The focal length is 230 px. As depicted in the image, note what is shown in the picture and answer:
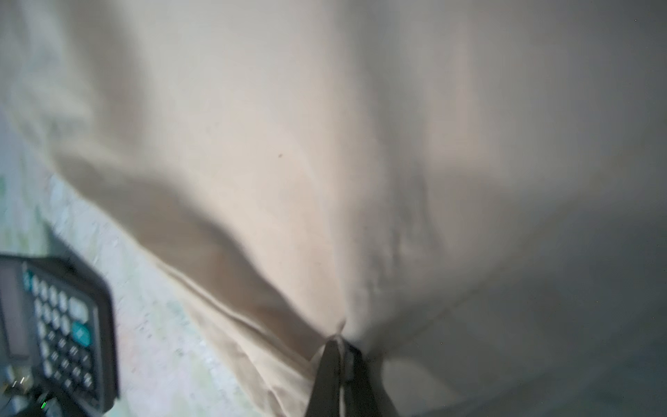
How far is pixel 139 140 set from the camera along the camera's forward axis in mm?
119

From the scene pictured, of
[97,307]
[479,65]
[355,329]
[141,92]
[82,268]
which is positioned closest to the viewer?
[479,65]

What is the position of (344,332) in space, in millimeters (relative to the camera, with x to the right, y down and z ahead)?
(2, 45, 97)

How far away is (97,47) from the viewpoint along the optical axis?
0.380 feet

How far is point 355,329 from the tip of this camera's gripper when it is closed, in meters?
0.01

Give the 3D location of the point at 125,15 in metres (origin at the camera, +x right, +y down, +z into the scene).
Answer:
(-0.097, -0.086, 0.108)

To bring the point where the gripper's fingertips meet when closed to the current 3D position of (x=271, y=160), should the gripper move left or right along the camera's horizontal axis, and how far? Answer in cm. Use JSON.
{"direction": "left", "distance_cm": 2.5}

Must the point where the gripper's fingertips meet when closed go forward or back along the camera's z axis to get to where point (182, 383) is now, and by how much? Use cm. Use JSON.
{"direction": "forward", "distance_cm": 6.9}

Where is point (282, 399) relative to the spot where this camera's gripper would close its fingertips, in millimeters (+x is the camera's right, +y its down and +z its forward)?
(-26, 33, 21)

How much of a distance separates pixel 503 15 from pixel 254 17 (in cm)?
7.6

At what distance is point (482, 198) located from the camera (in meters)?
0.07

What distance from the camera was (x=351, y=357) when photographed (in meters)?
0.08

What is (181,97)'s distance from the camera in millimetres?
106

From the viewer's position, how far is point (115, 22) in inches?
4.34

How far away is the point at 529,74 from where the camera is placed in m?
0.06

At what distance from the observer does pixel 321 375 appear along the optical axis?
74 millimetres

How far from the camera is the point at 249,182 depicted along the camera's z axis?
0.321 feet

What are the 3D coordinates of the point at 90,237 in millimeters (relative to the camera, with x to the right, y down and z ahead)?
(-216, 17, 203)

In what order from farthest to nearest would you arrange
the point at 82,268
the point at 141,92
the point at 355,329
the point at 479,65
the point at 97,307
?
1. the point at 82,268
2. the point at 97,307
3. the point at 141,92
4. the point at 355,329
5. the point at 479,65

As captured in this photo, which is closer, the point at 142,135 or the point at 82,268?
the point at 142,135

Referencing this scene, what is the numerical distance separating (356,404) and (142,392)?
9.17 inches

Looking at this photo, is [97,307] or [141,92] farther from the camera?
[97,307]

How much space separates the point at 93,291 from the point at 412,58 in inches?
10.77

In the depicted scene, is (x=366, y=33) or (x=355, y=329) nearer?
(x=366, y=33)

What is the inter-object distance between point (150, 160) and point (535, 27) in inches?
6.22

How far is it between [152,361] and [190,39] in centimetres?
20.9

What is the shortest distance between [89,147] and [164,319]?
110 mm
